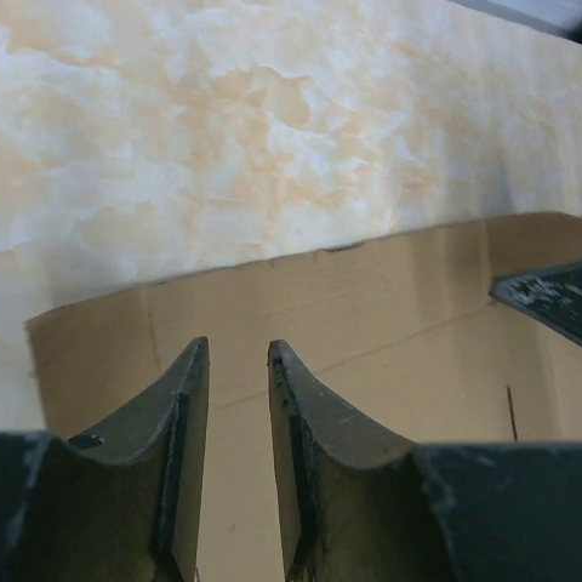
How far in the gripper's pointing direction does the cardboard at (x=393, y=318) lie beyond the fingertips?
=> 8.2 cm.
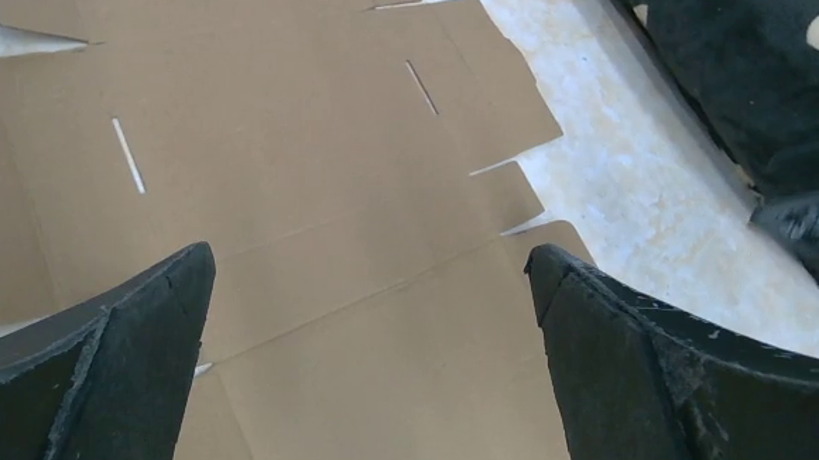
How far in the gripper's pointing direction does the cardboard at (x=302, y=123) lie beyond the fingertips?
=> 23.7 cm.
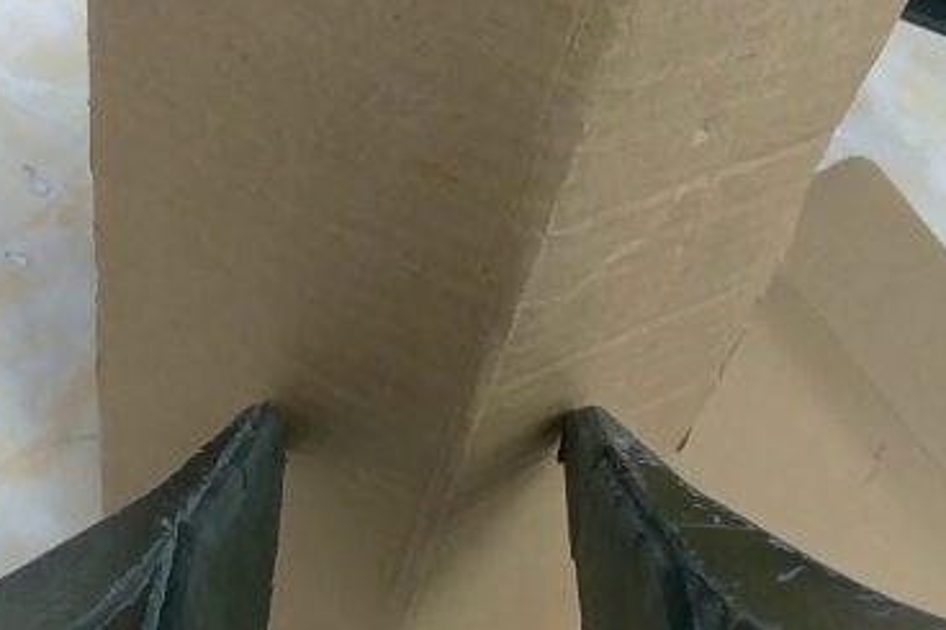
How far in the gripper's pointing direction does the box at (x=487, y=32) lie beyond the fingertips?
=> 0.9 cm.
